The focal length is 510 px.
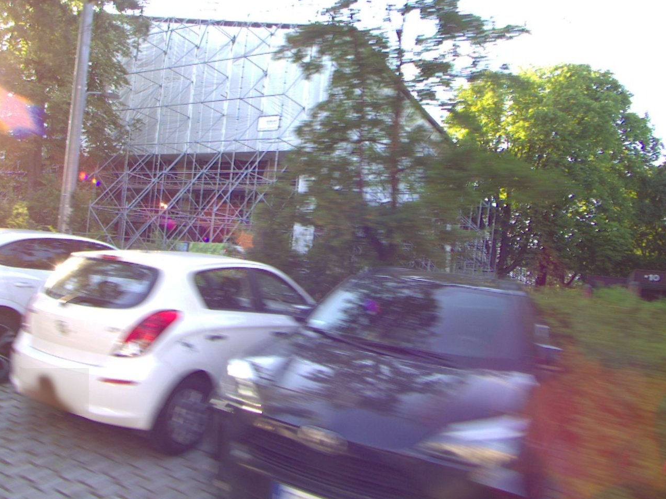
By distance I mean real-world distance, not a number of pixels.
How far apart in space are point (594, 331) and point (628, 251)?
49.2m

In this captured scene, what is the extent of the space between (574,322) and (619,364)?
3.53 ft

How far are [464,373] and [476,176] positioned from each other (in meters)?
4.08

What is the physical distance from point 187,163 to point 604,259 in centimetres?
3047

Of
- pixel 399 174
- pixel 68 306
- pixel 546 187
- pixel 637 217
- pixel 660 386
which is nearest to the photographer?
pixel 68 306

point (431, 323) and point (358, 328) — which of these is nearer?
point (358, 328)

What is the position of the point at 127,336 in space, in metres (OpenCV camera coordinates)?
(-1.45, 0.58, 3.45)

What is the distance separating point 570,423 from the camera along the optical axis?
18.9 feet

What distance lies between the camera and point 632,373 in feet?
15.5

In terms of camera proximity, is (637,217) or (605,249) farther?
(637,217)

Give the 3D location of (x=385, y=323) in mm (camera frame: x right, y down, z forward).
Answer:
(449, 622, 4523)

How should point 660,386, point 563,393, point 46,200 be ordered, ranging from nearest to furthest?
point 660,386 → point 563,393 → point 46,200

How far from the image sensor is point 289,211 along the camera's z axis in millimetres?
8815

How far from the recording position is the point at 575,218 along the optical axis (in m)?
40.8

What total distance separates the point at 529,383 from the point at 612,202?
1703 inches

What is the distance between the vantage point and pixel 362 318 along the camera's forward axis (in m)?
4.43

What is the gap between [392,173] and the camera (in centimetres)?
745

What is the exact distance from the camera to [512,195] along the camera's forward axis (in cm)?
765

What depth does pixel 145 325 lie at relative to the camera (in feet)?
11.7

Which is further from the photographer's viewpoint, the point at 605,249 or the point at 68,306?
the point at 605,249

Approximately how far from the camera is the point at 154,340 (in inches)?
137

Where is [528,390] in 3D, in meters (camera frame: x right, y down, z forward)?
(1.01, 0.71, 2.74)

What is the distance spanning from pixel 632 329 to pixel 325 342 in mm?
4760
